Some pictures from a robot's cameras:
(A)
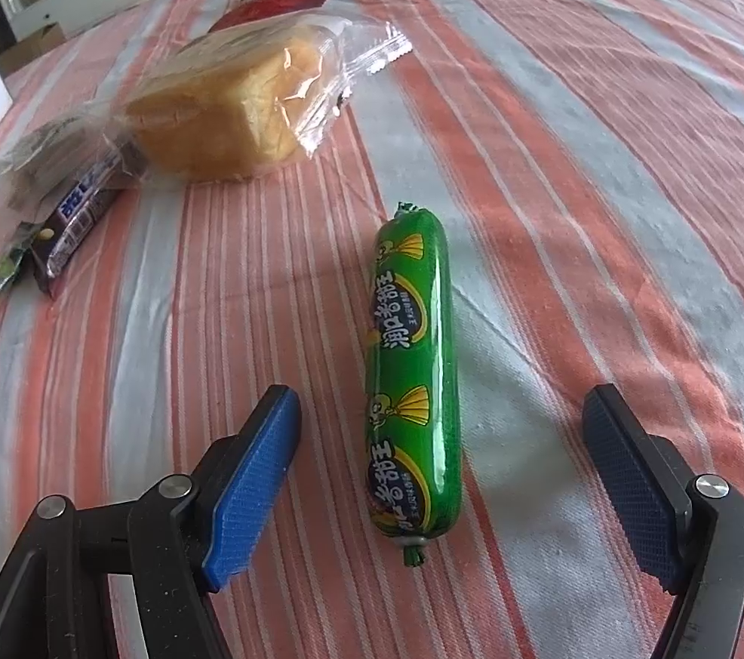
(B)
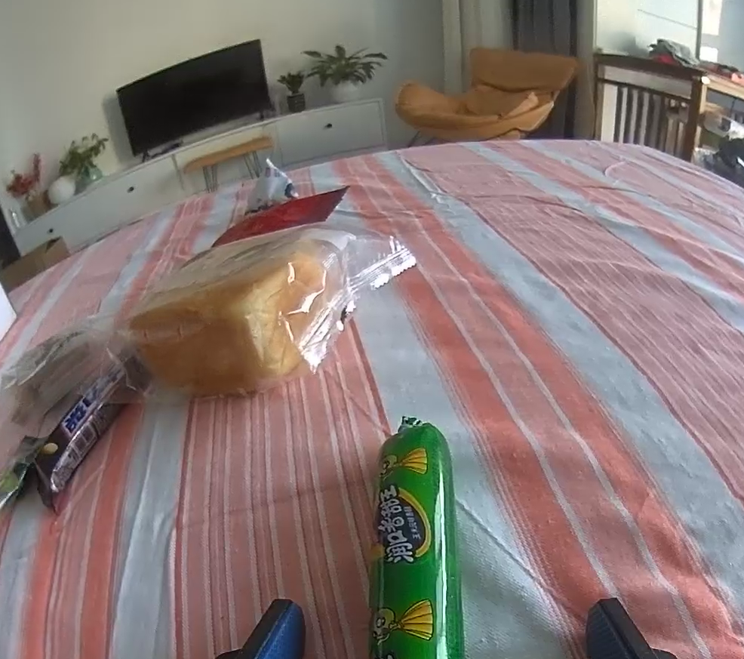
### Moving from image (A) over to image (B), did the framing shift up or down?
up

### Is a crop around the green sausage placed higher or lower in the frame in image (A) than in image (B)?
higher

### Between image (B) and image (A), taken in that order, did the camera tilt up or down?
down

